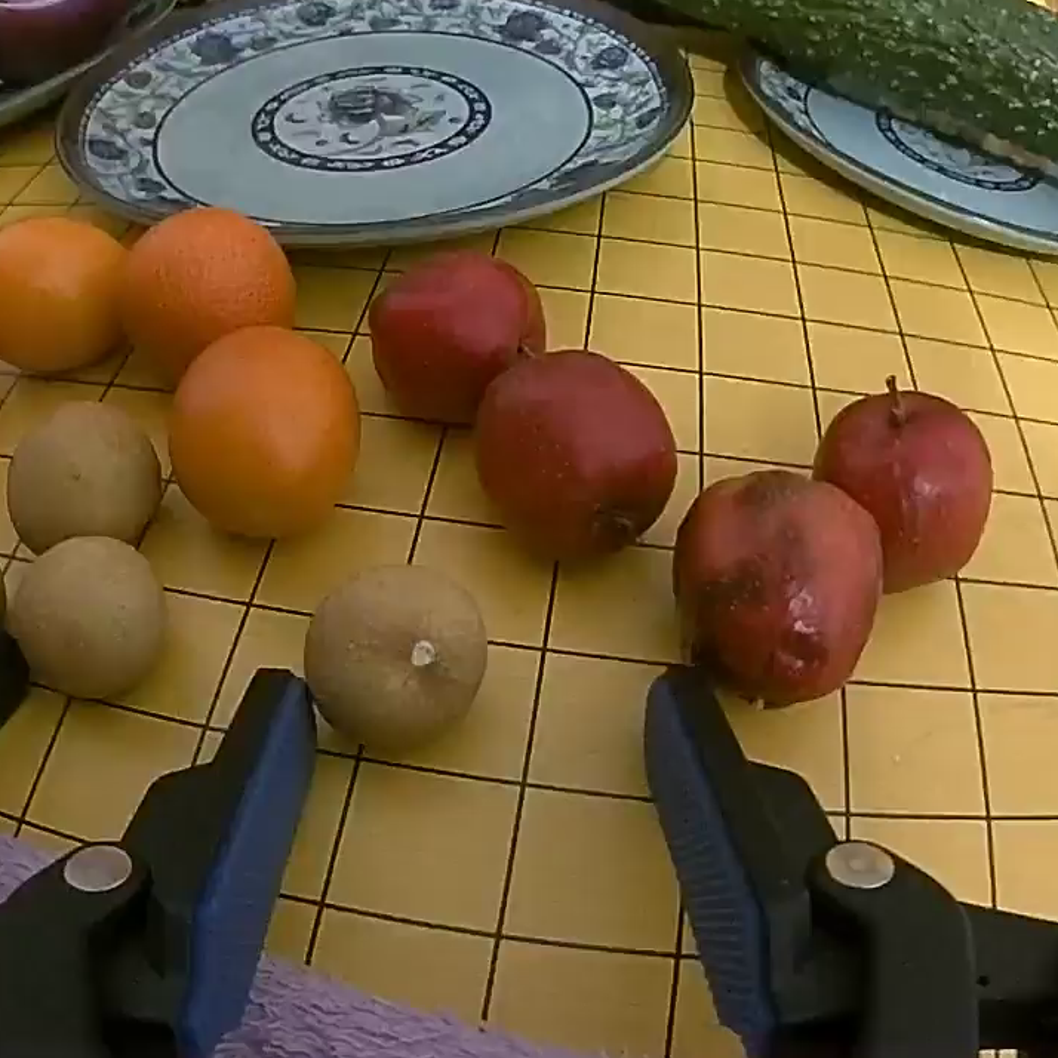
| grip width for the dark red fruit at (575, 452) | 2.9 centimeters |
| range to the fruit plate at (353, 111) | 24.5 centimeters |
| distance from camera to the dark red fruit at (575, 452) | 13.1 centimeters |
